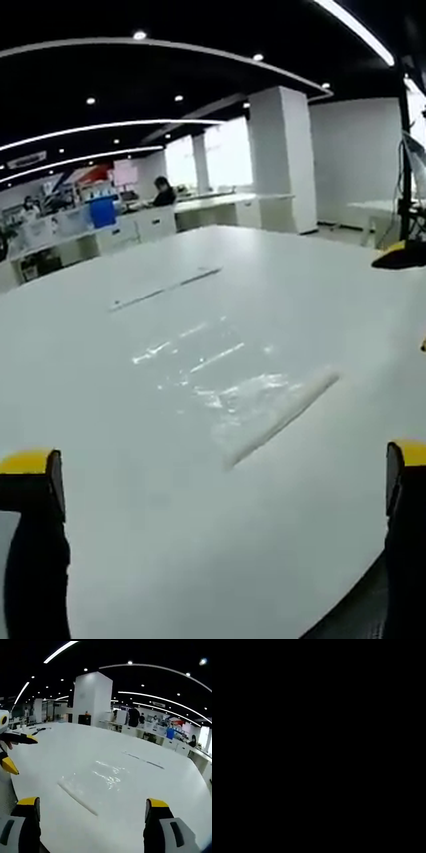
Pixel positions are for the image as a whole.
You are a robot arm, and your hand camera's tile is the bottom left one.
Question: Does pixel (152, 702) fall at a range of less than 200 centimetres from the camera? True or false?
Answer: False

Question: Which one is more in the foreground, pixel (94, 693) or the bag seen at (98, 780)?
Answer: The bag seen at (98, 780)

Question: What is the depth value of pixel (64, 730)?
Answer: Roughly 100.9 centimetres

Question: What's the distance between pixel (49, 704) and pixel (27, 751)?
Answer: Roughly 615.6 centimetres

